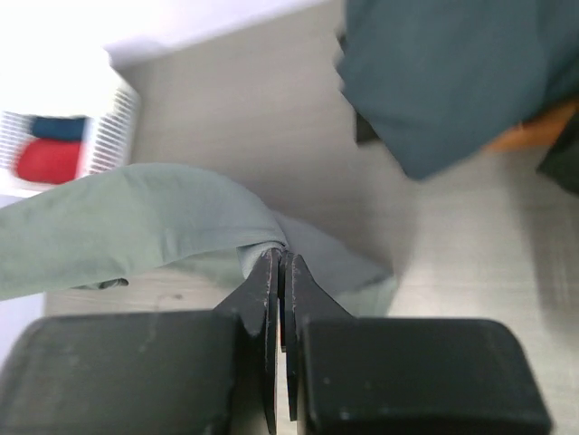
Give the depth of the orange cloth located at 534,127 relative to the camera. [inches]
Estimated at 13.7 inches.

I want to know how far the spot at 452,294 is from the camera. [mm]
The spot at 452,294 sits about 407 millimeters away.

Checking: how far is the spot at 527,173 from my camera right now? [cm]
Roughly 38.7 centimeters from the viewpoint.

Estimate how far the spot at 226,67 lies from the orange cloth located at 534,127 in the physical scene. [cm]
Approximately 45.4 centimeters.

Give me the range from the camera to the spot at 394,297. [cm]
About 43.5 centimeters.

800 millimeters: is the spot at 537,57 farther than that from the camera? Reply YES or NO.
NO

